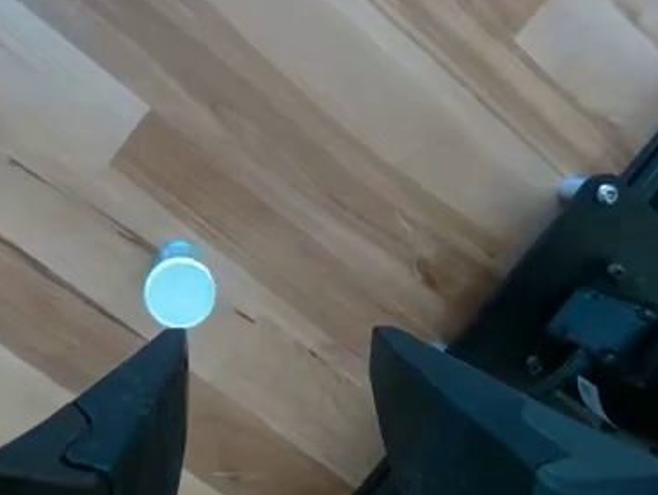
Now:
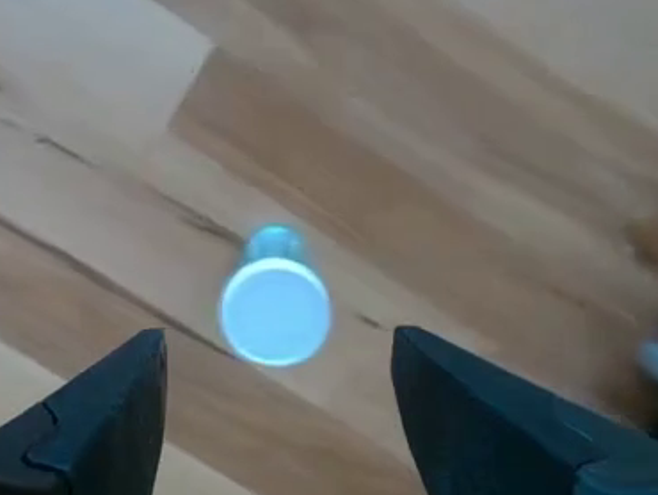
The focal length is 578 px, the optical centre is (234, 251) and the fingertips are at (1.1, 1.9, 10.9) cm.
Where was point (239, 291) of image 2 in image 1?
[157, 278]
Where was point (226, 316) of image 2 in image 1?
[147, 298]
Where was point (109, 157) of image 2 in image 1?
[63, 180]
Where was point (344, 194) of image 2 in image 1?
[232, 222]
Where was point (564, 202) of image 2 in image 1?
[379, 240]
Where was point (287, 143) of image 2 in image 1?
[194, 182]
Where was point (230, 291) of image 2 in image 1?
[151, 277]
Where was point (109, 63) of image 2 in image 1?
[71, 112]
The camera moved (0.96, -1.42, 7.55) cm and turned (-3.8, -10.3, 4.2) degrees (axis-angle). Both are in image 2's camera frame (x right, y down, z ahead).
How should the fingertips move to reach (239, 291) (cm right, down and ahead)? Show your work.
Same point in image 1: (157, 278)
Lens distortion: small
Corrected for the turn = (157, 278) rotated by (3.8, 10.3, -4.2) degrees = (262, 241)
Shift in y = 241 - 291 = -50 px
Pixels from centre = 241 - 251 = -10 px
Depth = (focal length * move down - pixels from centre * move ahead) / shift = (578 * (-1.42) - (-10) * 7.55) / (-50) = (-820.76 - (-75.5)) / (-50) = -745.26 / (-50) = 14.9 cm
Right of the camera = (x - centre x) * depth / focal length = (239 - 234) * 14.9 / 578 = 0.1 cm
Down from the camera = (y - centre y) * depth / focal length = (291 - 251) * 14.9 / 578 = 1.0 cm
From the fingertips = (right, down, depth) - fingertips = (0.1, 1.0, 14.9) - (1.1, 1.9, 10.9) = (-1.0, -0.9, 4.0) cm
If I closed now, would that point be between the fingertips? no
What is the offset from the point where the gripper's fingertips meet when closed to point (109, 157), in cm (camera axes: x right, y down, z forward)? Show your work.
Same point in image 1: (63, 180)
Lens distortion: small
Corrected for the turn = (63, 180) rotated by (3.8, 10.3, -4.2) degrees = (164, 153)
Shift in x = 164 - 109 = 55 px
Pixels from centre = 164 - 234 = -70 px
Depth = (focal length * move right - pixels from centre * move ahead) / shift = (578 * 0.96 - (-70) * 7.55) / 55 = (554.88 - (-528.5)) / 55 = 1083.38 / 55 = 19.7 cm
Right of the camera = (x - centre x) * depth / focal length = (109 - 234) * 19.7 / 578 = -4.3 cm
Down from the camera = (y - centre y) * depth / focal length = (157 - 251) * 19.7 / 578 = -3.2 cm
From the fingertips = (right, down, depth) - fingertips = (-4.3, -3.2, 19.7) - (1.1, 1.9, 10.9) = (-5.4, -5.1, 8.8) cm
If I closed now, would that point be between the fingertips? no
